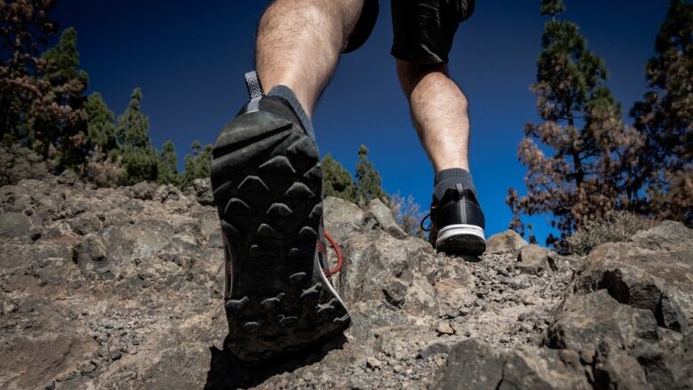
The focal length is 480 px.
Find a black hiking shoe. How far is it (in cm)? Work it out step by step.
Pixel: (273, 232)
Opposite edges: (251, 75), (283, 352)
Size in pixels = √((283 - 251)² + (352 - 75)²) = 279 px
Real size ≈ 26.2 cm
Distance = focal length × real size / size in pixels = 480 × 26.2 / 279 = 45.1 cm
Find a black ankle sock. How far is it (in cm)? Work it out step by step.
Pixel: (294, 107)
Opposite edges: (276, 85), (314, 140)
Size in pixels = √((314 - 276)² + (140 - 85)²) = 67 px
Real size ≈ 6.8 cm
Distance = focal length × real size / size in pixels = 480 × 6.8 / 67 = 48.7 cm
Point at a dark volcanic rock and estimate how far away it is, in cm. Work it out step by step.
Pixel: (505, 242)
Opposite edges: (486, 245), (525, 241)
Size in pixels = √((525 - 486)² + (245 - 241)²) = 39 px
Real size ≈ 8.4 cm
Distance = focal length × real size / size in pixels = 480 × 8.4 / 39 = 103.4 cm
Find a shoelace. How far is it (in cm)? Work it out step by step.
Pixel: (337, 253)
Opposite edges: (329, 233), (336, 273)
Size in pixels = √((336 - 329)² + (273 - 233)²) = 41 px
Real size ≈ 5.2 cm
Distance = focal length × real size / size in pixels = 480 × 5.2 / 41 = 60.9 cm
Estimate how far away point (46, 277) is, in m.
0.901
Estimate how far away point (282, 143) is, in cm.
43.3
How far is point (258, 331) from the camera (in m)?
0.483
